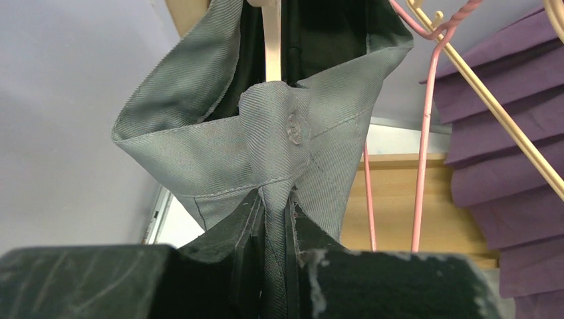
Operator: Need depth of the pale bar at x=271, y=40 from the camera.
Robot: Roughly 5.4 inches from the viewpoint.
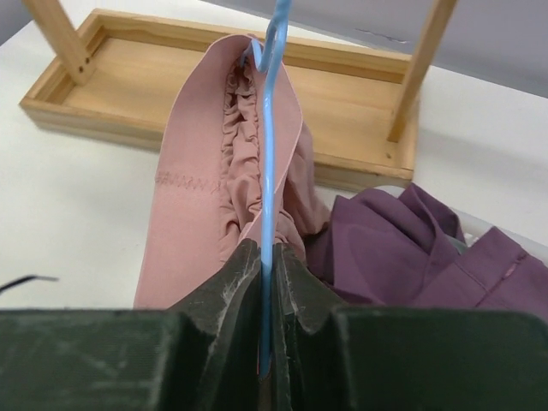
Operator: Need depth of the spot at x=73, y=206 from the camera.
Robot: Roughly 20.0 inches from the viewpoint.
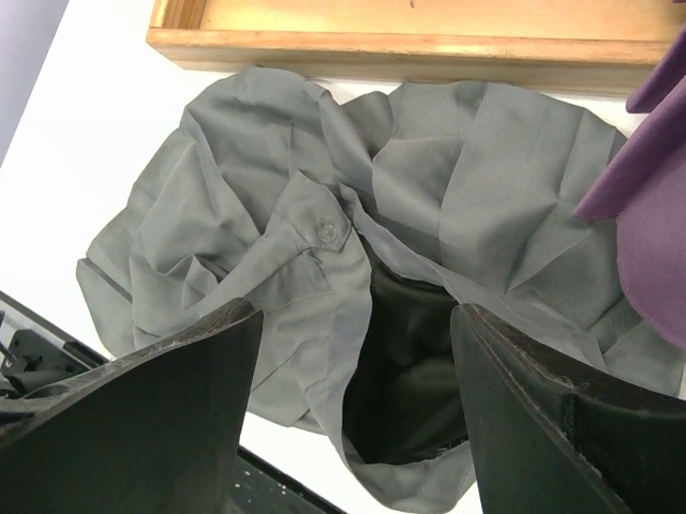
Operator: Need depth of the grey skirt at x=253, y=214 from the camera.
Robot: Roughly 15.9 inches from the viewpoint.
